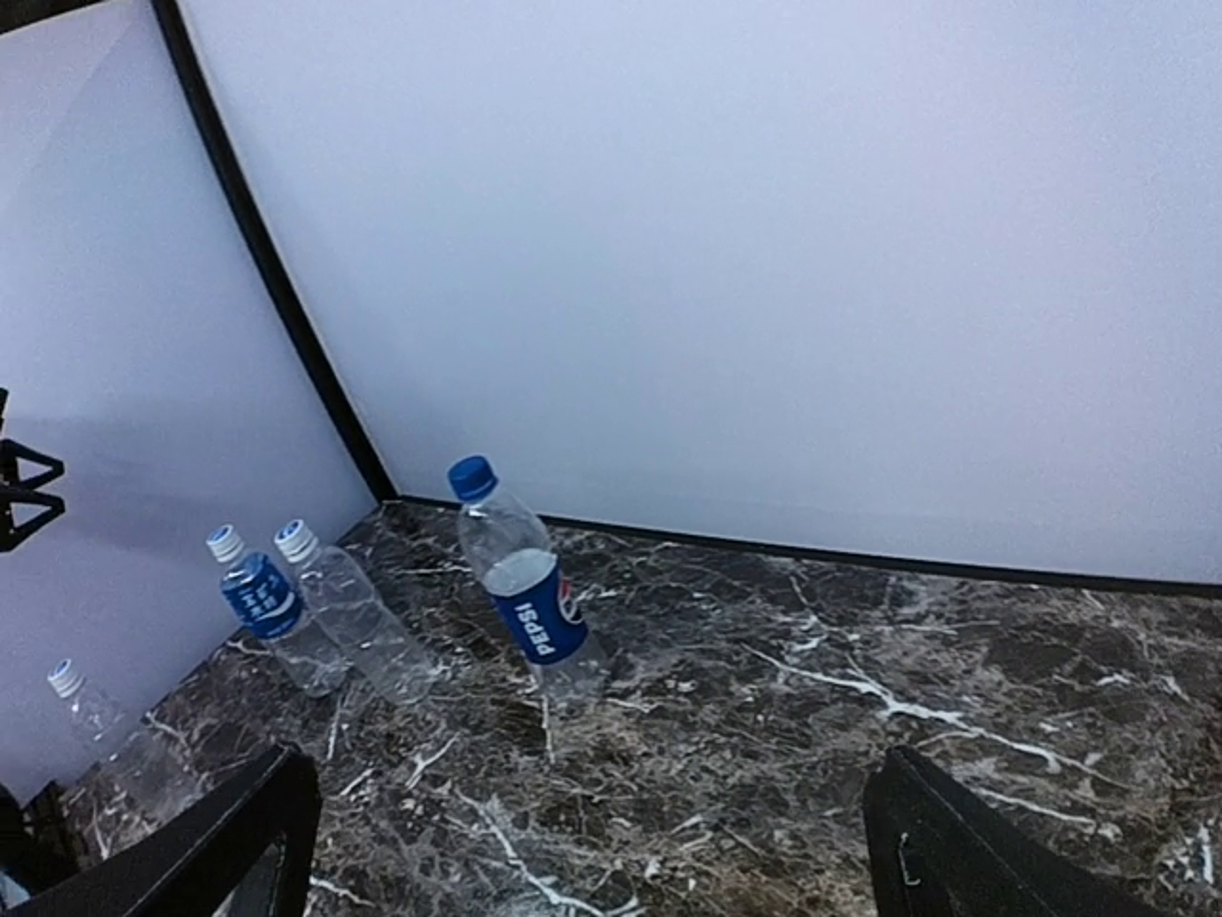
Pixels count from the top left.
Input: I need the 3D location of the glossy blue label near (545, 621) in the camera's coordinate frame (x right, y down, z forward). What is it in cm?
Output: [-3.6, 12.1, 47.9]
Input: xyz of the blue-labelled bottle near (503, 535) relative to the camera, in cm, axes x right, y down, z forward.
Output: [-6.2, 5.2, 44.8]
